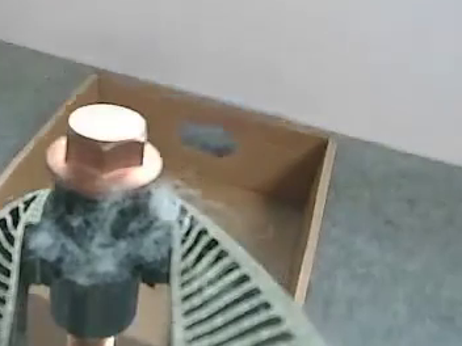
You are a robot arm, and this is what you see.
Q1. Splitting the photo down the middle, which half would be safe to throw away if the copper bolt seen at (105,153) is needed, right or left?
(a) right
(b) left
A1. (a)

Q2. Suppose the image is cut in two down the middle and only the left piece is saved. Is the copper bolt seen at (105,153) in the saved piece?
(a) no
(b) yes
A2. (b)

